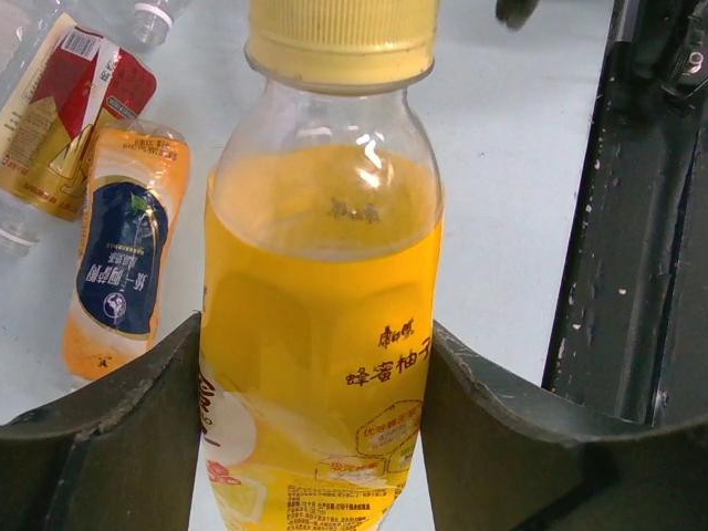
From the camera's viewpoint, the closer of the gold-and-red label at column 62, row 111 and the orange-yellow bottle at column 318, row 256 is the orange-yellow bottle.
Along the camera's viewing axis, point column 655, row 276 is 32.8 centimeters out.
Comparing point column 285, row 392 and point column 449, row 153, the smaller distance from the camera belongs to point column 285, row 392.
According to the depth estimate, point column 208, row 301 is 10.7 centimeters from the camera.
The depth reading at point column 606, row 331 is 32.5 centimeters.
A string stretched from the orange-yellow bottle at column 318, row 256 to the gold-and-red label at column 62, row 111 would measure 34.0 centimeters.
